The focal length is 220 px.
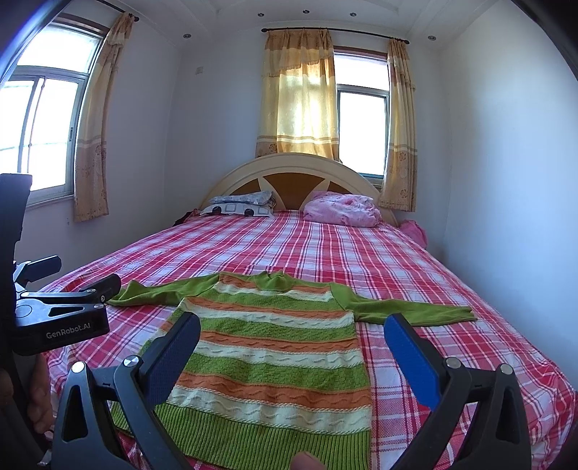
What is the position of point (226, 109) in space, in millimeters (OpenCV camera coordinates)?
(-659, -1410, 1868)

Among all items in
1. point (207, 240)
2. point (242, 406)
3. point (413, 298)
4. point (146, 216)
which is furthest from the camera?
point (146, 216)

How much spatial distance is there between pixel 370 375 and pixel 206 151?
7.557 ft

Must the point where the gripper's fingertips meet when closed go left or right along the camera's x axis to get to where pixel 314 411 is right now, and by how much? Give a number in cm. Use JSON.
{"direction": "right", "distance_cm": 3.1}

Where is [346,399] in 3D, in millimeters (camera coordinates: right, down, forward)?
(80, 219, 262)

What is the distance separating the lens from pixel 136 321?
0.395 meters

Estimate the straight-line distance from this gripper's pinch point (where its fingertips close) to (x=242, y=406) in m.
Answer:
0.230

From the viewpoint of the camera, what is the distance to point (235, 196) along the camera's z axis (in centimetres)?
179.1

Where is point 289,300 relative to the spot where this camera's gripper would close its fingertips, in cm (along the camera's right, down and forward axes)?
(-0.4, 9.3, 40.7)

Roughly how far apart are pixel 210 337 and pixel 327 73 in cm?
229.3

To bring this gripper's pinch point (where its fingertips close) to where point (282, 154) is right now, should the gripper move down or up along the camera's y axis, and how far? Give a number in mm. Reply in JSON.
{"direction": "up", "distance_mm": 872}

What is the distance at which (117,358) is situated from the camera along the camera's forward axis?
281mm

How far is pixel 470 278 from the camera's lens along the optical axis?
1403 mm

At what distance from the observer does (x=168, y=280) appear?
600mm

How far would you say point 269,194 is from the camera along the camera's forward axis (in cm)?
189.0

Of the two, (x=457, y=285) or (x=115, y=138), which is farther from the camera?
(x=115, y=138)

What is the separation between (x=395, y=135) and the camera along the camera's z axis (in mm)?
1655

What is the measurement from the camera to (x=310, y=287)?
23.88 inches

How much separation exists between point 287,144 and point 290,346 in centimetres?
188.2

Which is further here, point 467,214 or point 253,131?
point 253,131

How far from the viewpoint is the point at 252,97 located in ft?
5.960

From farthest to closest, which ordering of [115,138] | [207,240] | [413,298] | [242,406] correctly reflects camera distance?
1. [115,138]
2. [207,240]
3. [413,298]
4. [242,406]

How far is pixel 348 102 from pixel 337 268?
6.140 feet

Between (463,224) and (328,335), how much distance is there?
1.927 metres

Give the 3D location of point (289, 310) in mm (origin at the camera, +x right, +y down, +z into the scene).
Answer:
(-5, 145, 501)

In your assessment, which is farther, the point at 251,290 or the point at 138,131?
the point at 138,131

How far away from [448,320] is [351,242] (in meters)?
0.692
